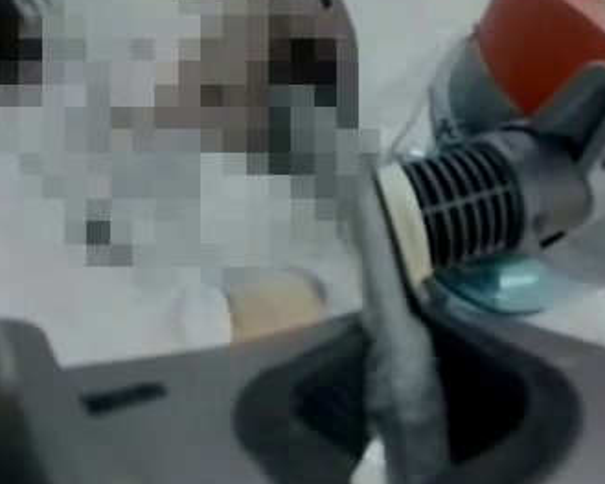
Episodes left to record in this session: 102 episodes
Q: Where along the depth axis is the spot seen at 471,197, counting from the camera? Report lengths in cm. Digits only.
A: 8.8
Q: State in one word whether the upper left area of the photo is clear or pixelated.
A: pixelated
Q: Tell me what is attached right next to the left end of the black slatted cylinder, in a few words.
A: a cream ring
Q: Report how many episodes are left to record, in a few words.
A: 102 episodes
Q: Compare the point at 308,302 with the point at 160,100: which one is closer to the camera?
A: point at 160,100
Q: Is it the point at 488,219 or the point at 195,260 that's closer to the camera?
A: point at 488,219
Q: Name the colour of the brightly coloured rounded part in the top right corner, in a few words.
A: orange-red
